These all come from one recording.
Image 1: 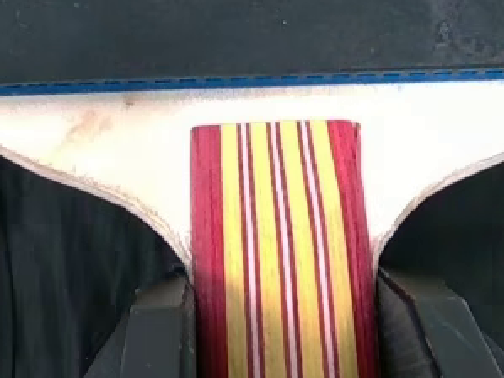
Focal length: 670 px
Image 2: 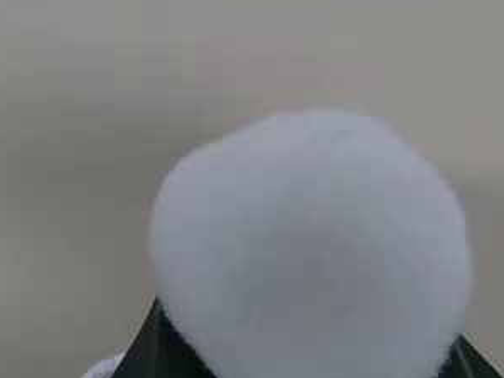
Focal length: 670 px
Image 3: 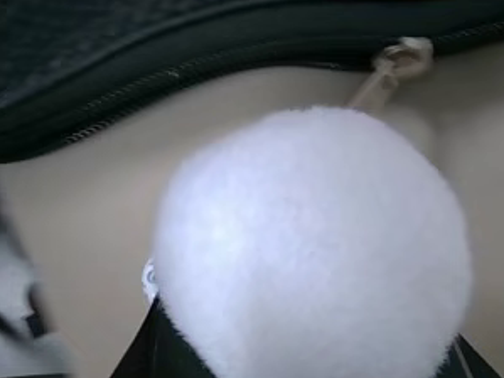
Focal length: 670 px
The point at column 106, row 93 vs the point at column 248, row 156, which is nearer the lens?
The point at column 248, row 156.
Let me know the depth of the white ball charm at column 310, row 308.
~2.5 inches.
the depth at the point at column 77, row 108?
~6.0 inches.
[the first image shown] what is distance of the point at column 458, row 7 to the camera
~4.6 inches.
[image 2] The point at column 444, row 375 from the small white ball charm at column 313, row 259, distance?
~0.7 inches.
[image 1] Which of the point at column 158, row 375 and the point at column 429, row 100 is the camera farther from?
The point at column 429, row 100.
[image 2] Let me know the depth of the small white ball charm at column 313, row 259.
~2.6 inches.
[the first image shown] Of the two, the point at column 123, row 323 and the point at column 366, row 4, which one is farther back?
The point at column 366, row 4.
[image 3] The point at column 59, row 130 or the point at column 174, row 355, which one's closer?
The point at column 174, row 355.
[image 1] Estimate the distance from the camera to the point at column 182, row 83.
~4.4 inches.
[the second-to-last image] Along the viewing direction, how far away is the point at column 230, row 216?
~2.7 inches.
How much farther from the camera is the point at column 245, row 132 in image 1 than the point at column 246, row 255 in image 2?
1.5 inches.
